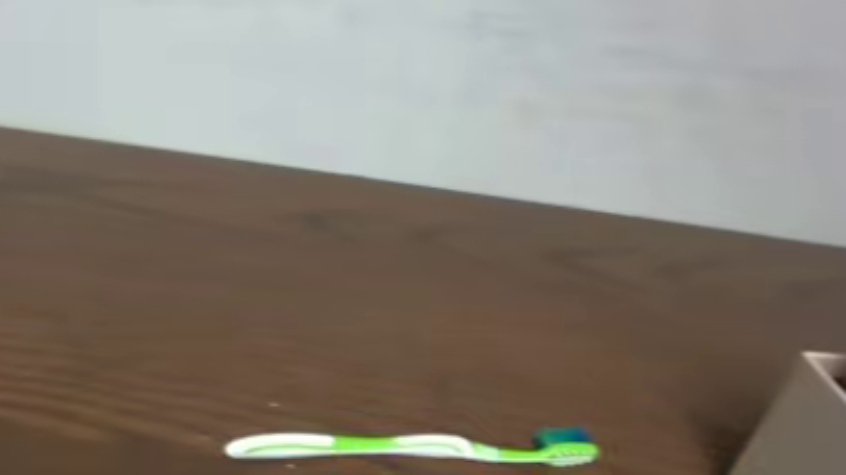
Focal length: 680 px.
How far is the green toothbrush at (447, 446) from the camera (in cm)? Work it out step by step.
Physical size ≈ 18.9 cm
Edges: (226, 446), (596, 446)
Apparent size = 596 - 226 = 370 px
Distance = focal length * physical size / apparent size = 680 * 18.9 / 370 = 34.7 cm
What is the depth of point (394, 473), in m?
0.32
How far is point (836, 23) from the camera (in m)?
0.53
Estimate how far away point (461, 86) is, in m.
0.56
